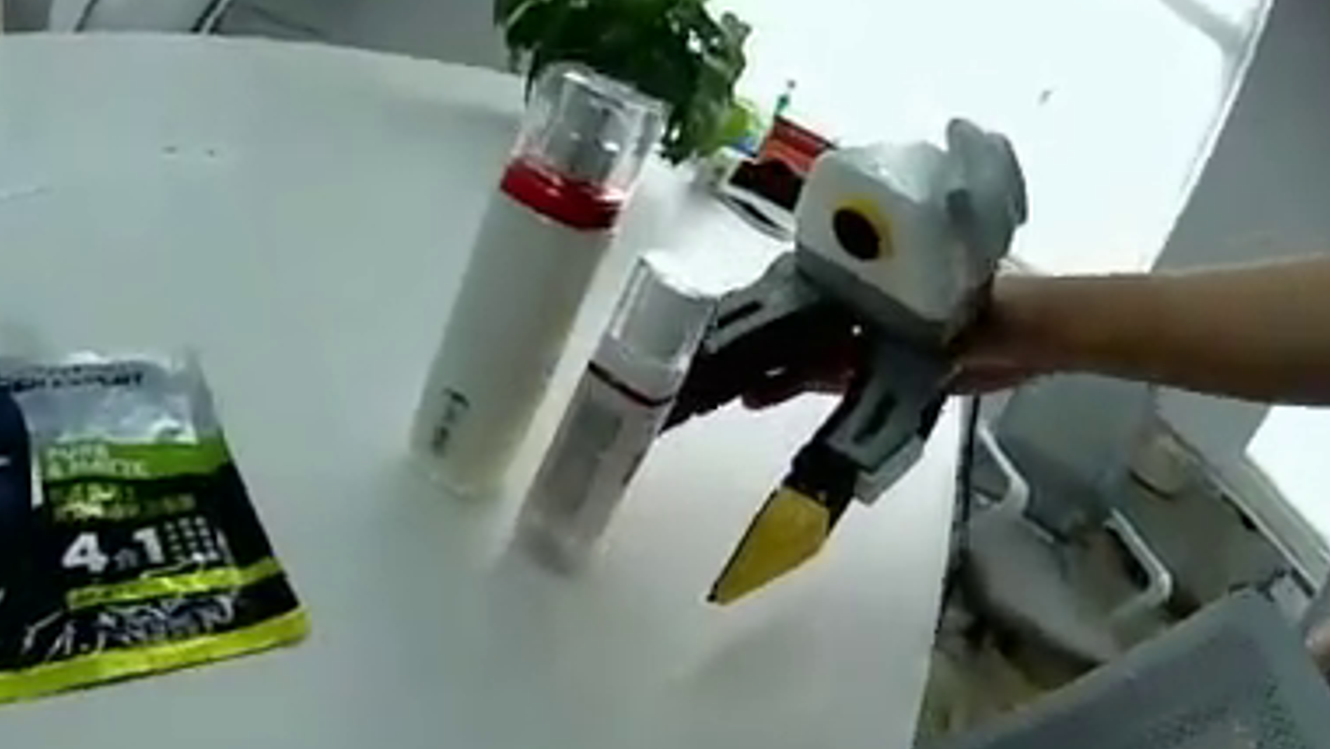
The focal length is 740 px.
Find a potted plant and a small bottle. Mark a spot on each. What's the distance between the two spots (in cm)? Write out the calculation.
Potted plant: at (645, 26), depth ≈ 83.5 cm
Small bottle: at (631, 379), depth ≈ 23.7 cm
Difference in the image plane ≈ 54.5 cm
Depth difference = 83.5 - 23.7 = 59.8 cm
Distance = √(difference in the image plane² + depth difference²) = √(54.5² + 59.8²) = 80.9 cm
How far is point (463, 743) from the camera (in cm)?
20.7
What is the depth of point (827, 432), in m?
0.269
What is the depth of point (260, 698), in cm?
19.1
